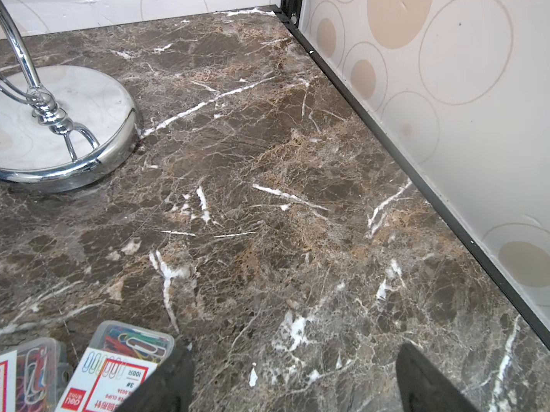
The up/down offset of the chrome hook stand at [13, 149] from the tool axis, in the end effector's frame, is 3 cm up.
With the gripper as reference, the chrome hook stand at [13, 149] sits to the left.
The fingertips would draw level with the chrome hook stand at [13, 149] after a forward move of 16 cm.
